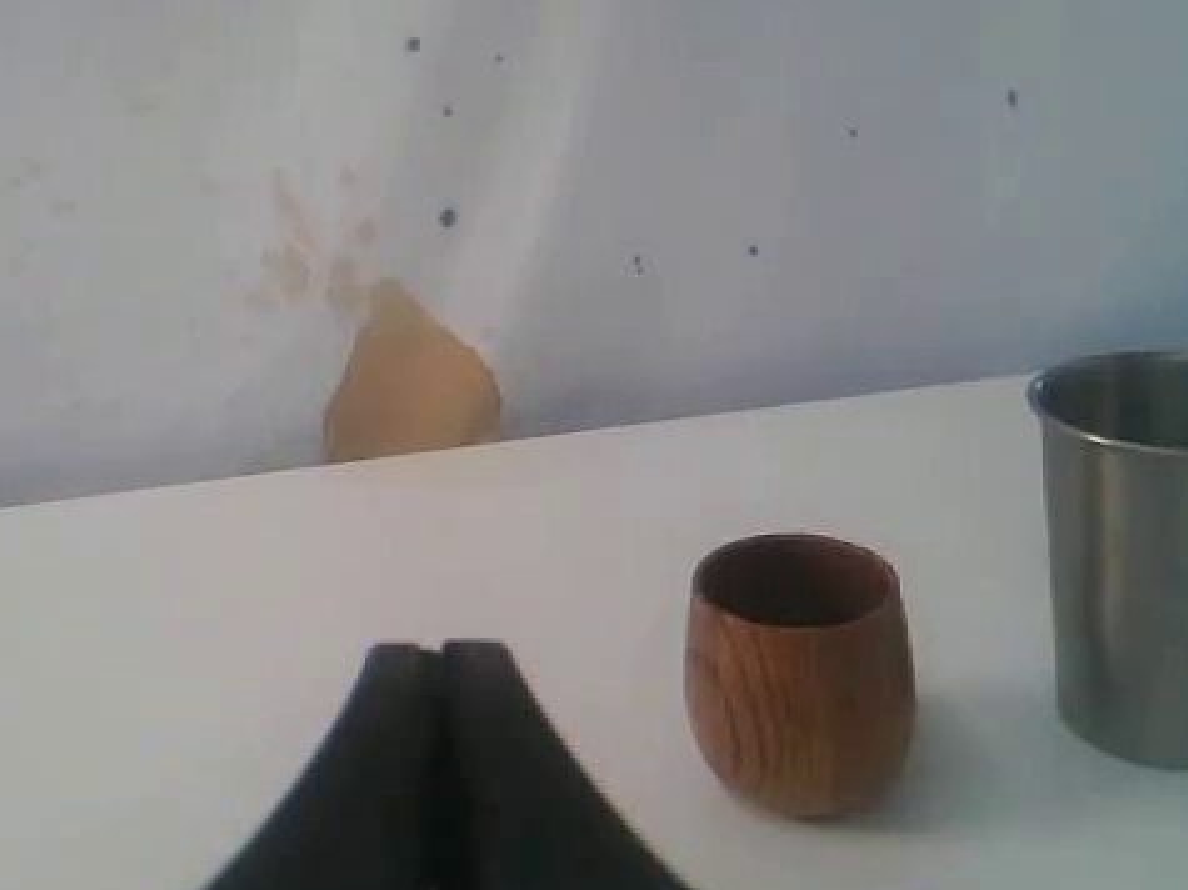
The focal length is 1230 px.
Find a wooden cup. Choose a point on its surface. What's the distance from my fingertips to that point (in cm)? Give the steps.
Where the fingertips would meet: at (433, 710), depth ~ 12.0 cm
Wooden cup: at (796, 671), depth ~ 38.7 cm
Forward = object depth - fingertip depth = 38.7 - 12.0 = 26.7 cm
Right of the fingertips ~ 11.7 cm
Down from the fingertips ~ 5.9 cm
Straight-line distance = sqrt(forward**2 + right**2 + down**2) = sqrt(26.7**2 + 11.7**2 + 5.9**2) = 29.7 cm
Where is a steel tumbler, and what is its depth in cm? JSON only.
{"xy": [1134, 553], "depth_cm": 39.6}
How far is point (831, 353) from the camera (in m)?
0.79
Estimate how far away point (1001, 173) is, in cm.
74.9
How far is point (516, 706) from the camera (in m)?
0.10
